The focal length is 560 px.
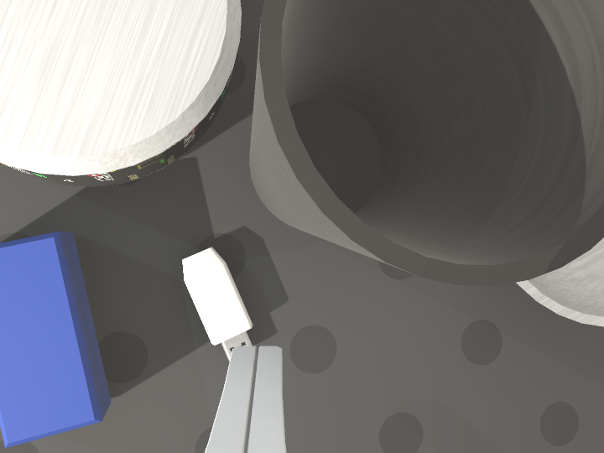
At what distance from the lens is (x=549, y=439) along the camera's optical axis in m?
0.194

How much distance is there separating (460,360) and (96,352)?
0.382 feet

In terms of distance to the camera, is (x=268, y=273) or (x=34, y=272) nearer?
(x=34, y=272)

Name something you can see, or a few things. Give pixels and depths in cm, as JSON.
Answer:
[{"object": "can", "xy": [111, 84], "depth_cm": 13.4}, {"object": "block", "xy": [47, 341], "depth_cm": 14.2}, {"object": "cup", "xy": [435, 131], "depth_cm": 14.8}, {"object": "plug", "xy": [217, 299], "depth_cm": 16.5}]

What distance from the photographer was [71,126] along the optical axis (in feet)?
0.433

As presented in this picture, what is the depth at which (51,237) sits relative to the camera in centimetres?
14.3

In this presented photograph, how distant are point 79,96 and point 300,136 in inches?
2.67

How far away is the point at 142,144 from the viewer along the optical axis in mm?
136

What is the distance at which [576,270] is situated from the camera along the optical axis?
0.626 feet

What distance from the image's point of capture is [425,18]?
12.3 centimetres

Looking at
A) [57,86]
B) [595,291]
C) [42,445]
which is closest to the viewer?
[57,86]

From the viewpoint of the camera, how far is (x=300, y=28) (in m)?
0.112

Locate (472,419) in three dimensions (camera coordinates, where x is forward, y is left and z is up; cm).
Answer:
(18.8, -5.8, -6.5)

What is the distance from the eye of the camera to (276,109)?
0.075 m

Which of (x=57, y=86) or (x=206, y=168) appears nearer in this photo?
(x=57, y=86)

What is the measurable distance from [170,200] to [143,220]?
10mm

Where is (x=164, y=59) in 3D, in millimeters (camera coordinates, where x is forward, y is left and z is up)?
(137, 34, 41)

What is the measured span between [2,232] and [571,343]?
19.0cm
